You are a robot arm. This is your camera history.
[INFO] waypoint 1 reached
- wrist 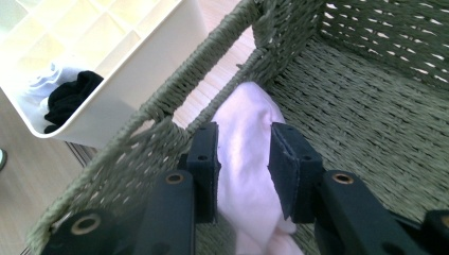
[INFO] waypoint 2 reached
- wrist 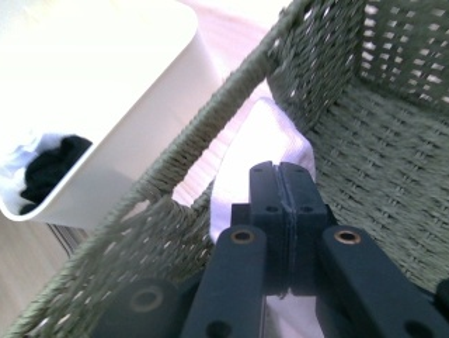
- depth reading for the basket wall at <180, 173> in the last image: 14cm.
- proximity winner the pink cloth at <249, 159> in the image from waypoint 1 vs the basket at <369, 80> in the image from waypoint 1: The pink cloth.
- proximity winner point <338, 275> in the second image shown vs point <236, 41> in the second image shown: Point <338, 275> in the second image shown.
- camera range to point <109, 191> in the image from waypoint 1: 13cm.
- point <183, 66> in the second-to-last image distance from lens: 12cm.
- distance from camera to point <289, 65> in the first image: 23cm.
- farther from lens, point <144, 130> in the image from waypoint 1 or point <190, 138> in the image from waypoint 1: Point <190, 138> in the image from waypoint 1.
